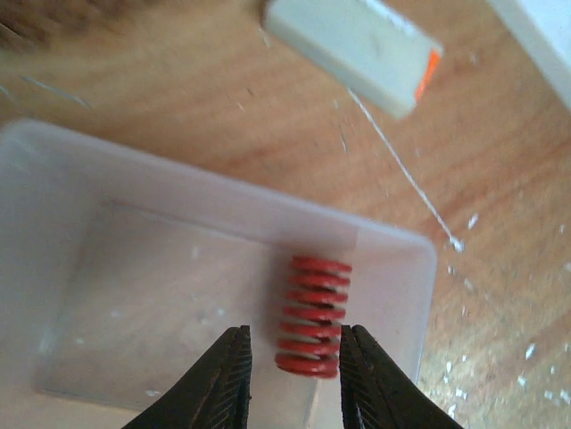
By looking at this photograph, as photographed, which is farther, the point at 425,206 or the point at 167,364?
the point at 425,206

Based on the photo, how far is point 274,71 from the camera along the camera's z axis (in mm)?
198

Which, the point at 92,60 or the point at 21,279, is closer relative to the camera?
the point at 21,279

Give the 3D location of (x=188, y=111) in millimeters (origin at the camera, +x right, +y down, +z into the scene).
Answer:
(-55, -57, 184)

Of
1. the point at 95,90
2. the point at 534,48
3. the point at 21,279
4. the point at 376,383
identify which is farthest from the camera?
the point at 534,48

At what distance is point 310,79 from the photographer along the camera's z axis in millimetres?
203

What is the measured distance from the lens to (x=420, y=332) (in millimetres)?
175

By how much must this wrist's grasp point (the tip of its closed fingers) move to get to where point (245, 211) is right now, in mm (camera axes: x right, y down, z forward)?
(-21, -37, 61)

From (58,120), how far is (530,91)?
292 millimetres

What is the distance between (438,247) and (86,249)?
189mm

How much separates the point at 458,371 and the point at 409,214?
3.69 inches

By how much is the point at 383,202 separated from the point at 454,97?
0.293ft

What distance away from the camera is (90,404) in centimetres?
15.4

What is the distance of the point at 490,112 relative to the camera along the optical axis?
229 mm

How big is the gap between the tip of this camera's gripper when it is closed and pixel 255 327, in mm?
84

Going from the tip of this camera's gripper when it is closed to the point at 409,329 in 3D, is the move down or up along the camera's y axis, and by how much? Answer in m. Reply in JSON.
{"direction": "down", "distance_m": 0.022}

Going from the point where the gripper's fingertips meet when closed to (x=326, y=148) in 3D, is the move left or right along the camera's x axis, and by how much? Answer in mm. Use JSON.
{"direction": "right", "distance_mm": 19}

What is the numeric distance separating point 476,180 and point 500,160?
0.079 ft

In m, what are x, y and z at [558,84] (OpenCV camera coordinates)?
(0.187, -0.094, 0.240)

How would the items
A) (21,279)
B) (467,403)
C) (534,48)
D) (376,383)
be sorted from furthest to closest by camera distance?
(534,48), (467,403), (21,279), (376,383)

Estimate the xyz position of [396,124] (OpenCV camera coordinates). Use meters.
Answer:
(0.064, -0.057, 0.211)

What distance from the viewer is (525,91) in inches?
9.36

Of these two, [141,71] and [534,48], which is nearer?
[141,71]

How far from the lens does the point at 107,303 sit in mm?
162

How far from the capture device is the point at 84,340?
0.157 metres

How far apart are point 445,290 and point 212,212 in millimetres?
140

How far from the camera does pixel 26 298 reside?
153 mm
